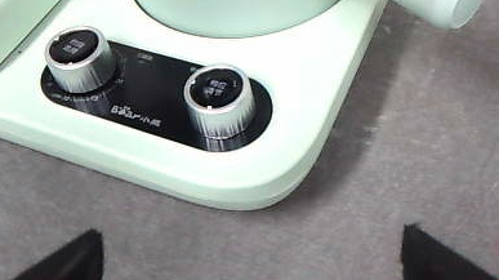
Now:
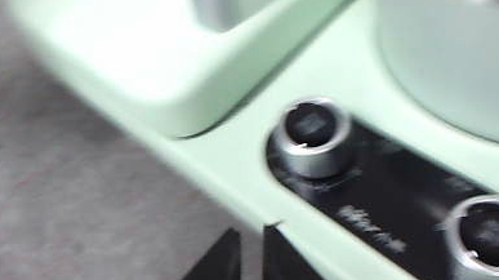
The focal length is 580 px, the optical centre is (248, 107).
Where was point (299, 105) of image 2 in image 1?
[61, 35]
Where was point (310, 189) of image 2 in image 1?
[82, 101]
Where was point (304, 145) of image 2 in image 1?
[69, 63]
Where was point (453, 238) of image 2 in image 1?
[187, 99]
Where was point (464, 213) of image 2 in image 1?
[194, 81]
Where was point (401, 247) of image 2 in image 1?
[157, 123]
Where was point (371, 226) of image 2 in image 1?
[134, 115]
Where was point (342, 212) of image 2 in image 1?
[110, 111]
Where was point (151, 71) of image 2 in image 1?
out of view
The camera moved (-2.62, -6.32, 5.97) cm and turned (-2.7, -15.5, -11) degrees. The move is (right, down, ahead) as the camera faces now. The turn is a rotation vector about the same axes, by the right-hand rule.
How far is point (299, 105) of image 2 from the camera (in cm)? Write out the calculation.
In image 1: (61, 35)
Lens distortion: small
Corrected for the turn = (61, 35) rotated by (2.7, 15.5, 11) degrees = (241, -8)
Disparity in y = -8 - 105 = -113 px
Pixels from centre = -8 - 107 = -115 px
Depth = (focal length * move down - pixels from centre * move ahead) / disparity = (580 * (-6.32) - (-115) * 5.97) / (-113) = (-3665.6 - (-686.55)) / (-113) = -2979.05 / (-113) = 26.4 cm
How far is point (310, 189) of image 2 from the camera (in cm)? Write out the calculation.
In image 1: (82, 101)
Lens distortion: small
Corrected for the turn = (82, 101) rotated by (2.7, 15.5, 11) degrees = (249, 59)
Disparity in y = 59 - 189 = -130 px
Pixels from centre = 59 - 107 = -48 px
Depth = (focal length * move down - pixels from centre * move ahead) / disparity = (580 * (-6.32) - (-48) * 5.97) / (-130) = (-3665.6 - (-286.56)) / (-130) = -3379.04 / (-130) = 26.0 cm
